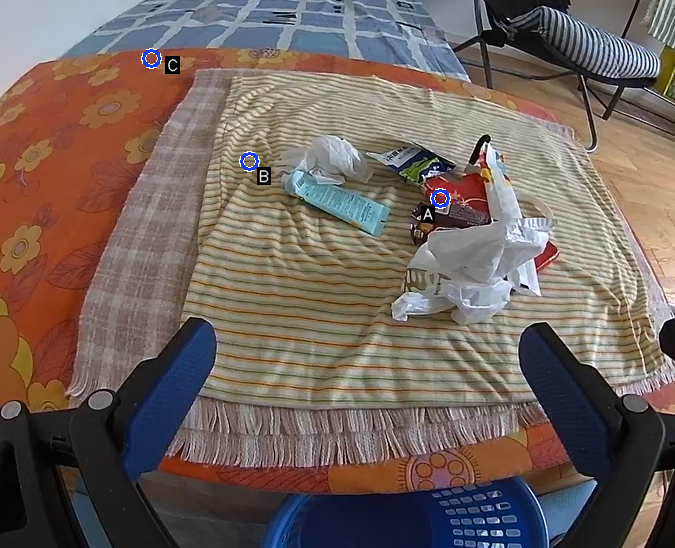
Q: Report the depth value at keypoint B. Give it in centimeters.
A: 37.3
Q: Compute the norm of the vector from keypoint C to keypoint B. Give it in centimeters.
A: 39.7
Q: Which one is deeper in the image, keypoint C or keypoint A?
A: keypoint C
